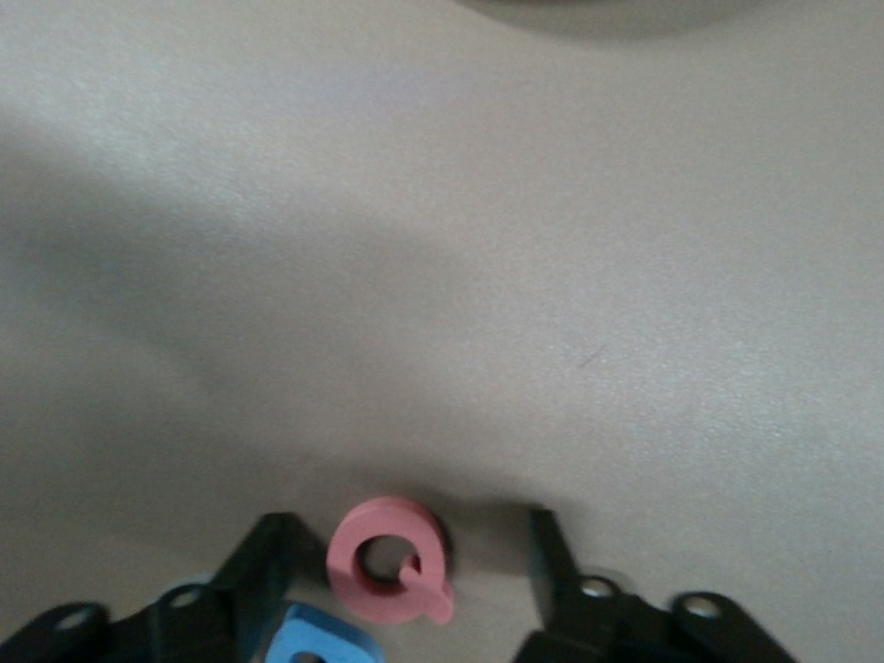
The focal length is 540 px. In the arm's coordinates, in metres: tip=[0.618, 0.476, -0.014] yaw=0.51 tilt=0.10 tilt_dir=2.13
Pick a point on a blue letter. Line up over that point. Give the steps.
Blue letter: pixel (319, 638)
Going straight down, the gripper lands at: (409, 527)
Gap right in the image ≈ -0.024 m
Gap up in the image ≈ -0.022 m
Image right, in the arm's axes = (cos(yaw), sin(yaw)) = (cos(0.51), sin(0.51)) = (0.873, 0.488)
Image up, in the arm's axes = (-sin(yaw), cos(yaw)) = (-0.488, 0.873)
Move = gap right * image right + gap up * image up = -0.024 * (0.873, 0.488) + (-0.022) * (-0.488, 0.873) = (-0.010, -0.031) m
Target = tip + move = (0.618, 0.476) + (-0.010, -0.031) = (0.608, 0.445) m
Length of the move = sqrt((-0.010)^2 + (-0.031)^2) = 0.033 m
Lined up before moving (within 0.02 m)? 0.033 >= 0.02, so no
